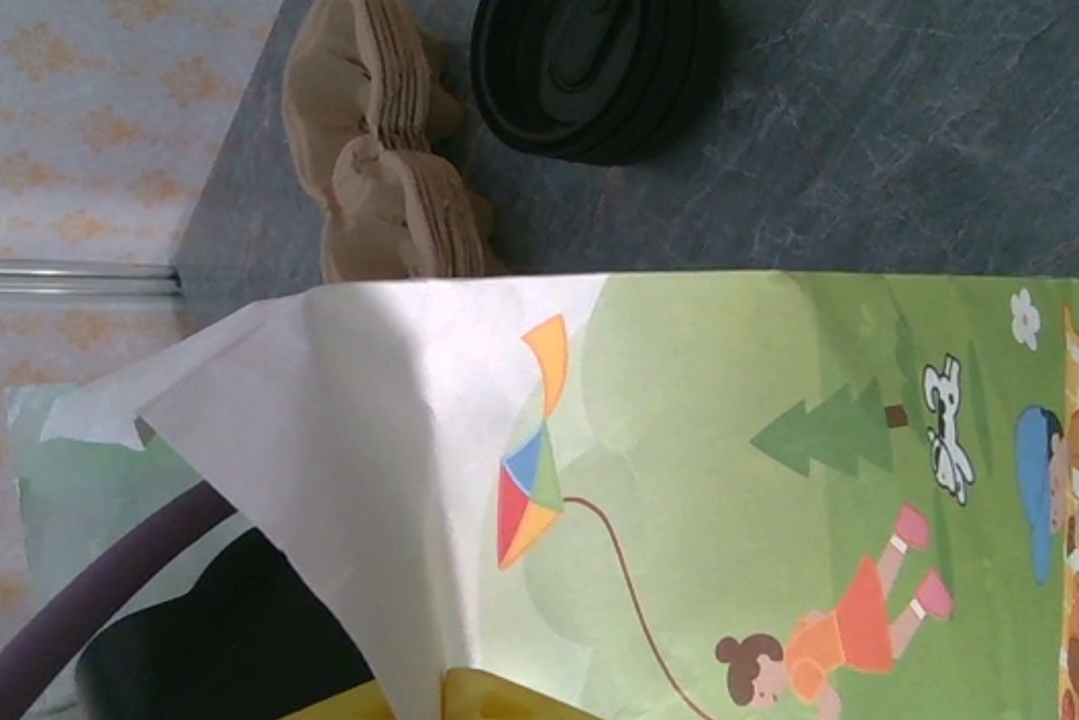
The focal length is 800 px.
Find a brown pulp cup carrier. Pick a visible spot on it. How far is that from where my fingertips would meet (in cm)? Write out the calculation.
Where the fingertips would meet: pixel (450, 709), depth ≈ 9.3 cm
Brown pulp cup carrier: pixel (378, 170), depth ≈ 41.9 cm
Forward = object depth − fingertip depth = 41.9 − 9.3 = 32.6 cm
Right of the fingertips ≈ -3.6 cm
Down from the fingertips ≈ -16.1 cm
Total distance = √(forward² + right² + down²) = √(32.6² + (-3.6)² + (-16.1)²) = 36.5 cm
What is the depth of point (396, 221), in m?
0.442
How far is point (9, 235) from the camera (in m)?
0.813
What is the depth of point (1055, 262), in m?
0.236
